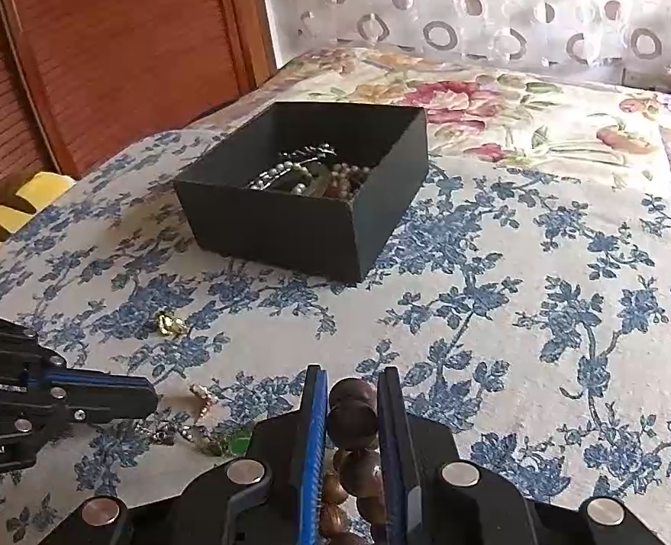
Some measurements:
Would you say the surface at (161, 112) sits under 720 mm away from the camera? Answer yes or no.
No.

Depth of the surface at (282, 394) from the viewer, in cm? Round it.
22 cm.

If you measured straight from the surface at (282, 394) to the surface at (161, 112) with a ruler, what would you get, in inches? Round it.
I'd say 46 in.

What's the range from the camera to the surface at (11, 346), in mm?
Roughly 186 mm from the viewpoint.

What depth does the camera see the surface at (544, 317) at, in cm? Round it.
Depth: 23 cm.

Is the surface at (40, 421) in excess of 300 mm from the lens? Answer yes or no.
No.

